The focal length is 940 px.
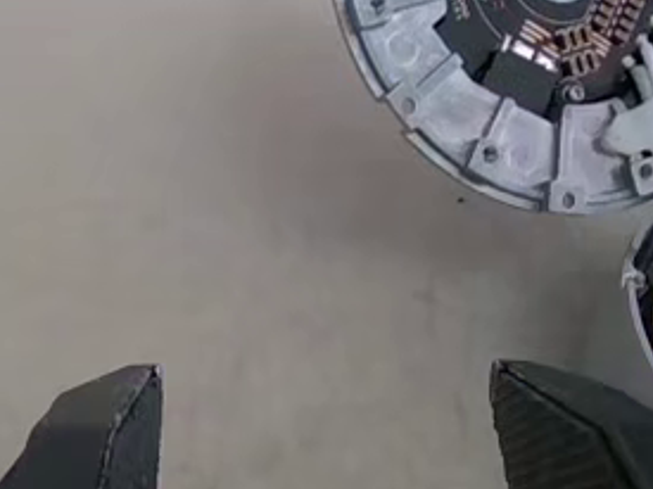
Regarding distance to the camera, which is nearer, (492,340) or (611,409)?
(611,409)

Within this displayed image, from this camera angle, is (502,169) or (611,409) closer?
(611,409)

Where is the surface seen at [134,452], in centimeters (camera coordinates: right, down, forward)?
(-1.9, 2.1, 9.0)

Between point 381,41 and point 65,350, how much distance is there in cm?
7.5

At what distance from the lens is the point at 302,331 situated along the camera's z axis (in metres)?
0.171

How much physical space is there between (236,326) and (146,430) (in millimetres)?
69

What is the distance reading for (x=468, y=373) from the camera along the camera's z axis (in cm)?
17.0

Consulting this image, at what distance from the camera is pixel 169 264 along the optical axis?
177mm

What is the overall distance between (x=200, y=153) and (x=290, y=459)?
0.252ft

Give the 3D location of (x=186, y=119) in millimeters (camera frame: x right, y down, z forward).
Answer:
(-32, -28, 208)

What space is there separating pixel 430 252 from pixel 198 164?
2.05 inches

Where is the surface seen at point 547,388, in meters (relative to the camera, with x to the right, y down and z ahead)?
(0.023, 0.015, 0.099)

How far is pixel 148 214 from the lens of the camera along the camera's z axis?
186 millimetres

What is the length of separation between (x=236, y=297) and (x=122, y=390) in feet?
0.267

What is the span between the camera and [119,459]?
79 mm

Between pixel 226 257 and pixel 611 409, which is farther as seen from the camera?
pixel 226 257

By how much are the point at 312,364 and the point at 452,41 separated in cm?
6.0

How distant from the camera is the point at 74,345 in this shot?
0.161 m

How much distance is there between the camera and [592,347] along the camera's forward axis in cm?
16.6

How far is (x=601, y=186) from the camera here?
165mm

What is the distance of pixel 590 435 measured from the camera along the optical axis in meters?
0.082
